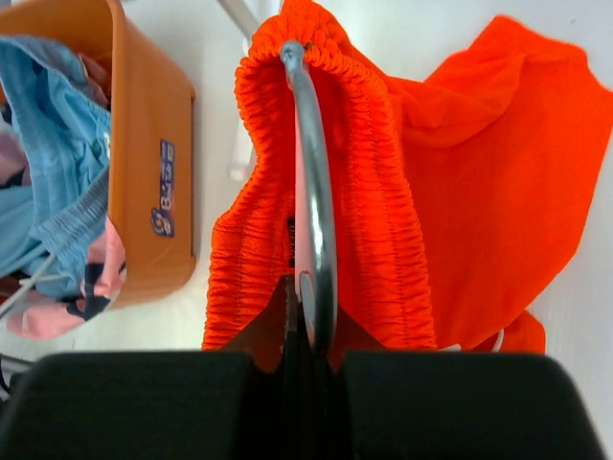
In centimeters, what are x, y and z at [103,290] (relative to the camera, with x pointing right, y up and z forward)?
(-19.9, -5.5, 35.8)

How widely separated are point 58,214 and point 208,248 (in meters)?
0.18

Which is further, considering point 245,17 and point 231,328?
point 245,17

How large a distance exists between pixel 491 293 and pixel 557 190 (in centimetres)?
12.5

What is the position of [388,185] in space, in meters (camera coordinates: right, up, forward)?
(0.034, 0.021, 0.163)

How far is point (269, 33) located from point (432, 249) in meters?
0.31

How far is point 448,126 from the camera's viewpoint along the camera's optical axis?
0.39 meters

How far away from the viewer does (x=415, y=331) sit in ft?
0.52

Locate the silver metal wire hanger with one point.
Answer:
(311, 172)

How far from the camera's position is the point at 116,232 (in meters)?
0.37

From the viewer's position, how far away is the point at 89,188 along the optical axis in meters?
0.40

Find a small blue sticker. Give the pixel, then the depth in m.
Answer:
(165,188), 0.456 m

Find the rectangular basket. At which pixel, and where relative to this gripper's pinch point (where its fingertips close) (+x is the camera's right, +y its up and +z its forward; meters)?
(145, 231), offset (-0.180, 0.022, 0.263)

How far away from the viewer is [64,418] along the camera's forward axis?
30mm

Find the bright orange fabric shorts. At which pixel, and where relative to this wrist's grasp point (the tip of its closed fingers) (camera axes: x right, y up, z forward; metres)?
(383, 192), offset (0.034, 0.038, 0.014)

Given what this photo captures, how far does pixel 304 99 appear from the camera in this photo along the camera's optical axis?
99 millimetres

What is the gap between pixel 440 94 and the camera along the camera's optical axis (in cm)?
38.8

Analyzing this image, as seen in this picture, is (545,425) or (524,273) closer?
(545,425)

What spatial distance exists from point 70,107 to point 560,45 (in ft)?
1.90

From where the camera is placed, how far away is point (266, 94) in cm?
13.9

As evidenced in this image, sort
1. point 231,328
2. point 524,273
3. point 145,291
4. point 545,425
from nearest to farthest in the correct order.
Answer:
point 545,425 < point 231,328 < point 524,273 < point 145,291
